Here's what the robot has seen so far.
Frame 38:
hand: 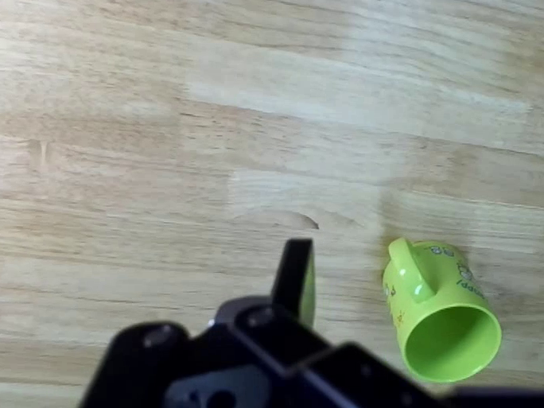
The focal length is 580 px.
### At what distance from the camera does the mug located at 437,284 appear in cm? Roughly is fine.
47

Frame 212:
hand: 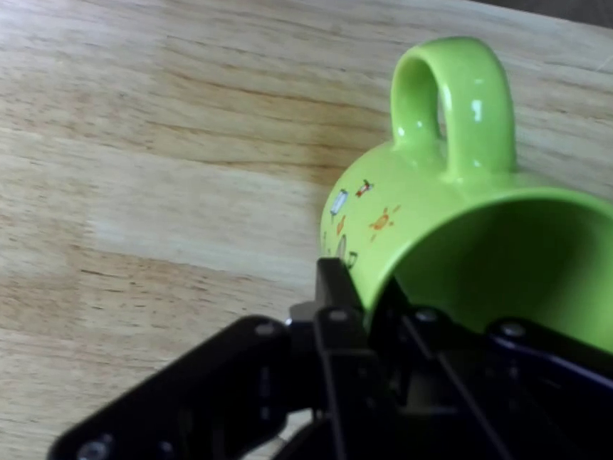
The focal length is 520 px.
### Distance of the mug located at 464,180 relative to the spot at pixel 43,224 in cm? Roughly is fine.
19

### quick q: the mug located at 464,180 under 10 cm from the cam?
No

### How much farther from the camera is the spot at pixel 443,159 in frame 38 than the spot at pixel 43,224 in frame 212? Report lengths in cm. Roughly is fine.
25

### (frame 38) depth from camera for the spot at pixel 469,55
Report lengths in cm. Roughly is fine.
45

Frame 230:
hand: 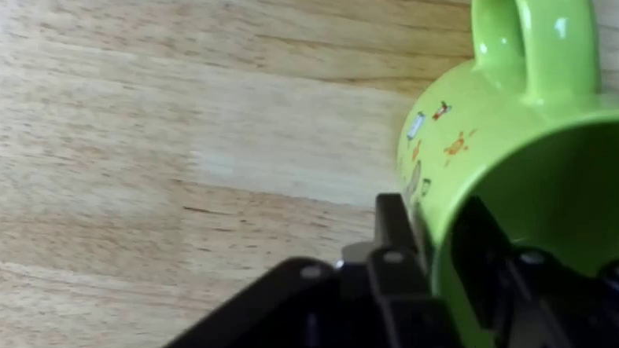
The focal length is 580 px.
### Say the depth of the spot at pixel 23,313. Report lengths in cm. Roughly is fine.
27

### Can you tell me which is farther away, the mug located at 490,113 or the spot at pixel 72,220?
spot at pixel 72,220

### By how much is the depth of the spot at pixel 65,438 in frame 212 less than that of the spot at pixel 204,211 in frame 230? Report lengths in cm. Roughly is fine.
16

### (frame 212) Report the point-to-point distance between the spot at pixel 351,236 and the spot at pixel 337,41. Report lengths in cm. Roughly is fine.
10

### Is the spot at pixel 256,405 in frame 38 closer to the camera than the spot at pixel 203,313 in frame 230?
Yes

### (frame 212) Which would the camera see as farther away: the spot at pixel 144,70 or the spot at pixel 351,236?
spot at pixel 144,70

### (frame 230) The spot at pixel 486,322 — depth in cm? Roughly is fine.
14

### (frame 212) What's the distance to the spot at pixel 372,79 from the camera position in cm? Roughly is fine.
23

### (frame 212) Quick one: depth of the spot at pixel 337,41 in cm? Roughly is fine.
23

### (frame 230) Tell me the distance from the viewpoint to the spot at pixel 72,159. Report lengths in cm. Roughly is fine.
24

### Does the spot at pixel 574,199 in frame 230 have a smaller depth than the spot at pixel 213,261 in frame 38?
Yes

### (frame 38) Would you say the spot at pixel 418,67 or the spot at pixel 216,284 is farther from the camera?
spot at pixel 216,284

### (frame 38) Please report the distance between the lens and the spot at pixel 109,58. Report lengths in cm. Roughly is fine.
45

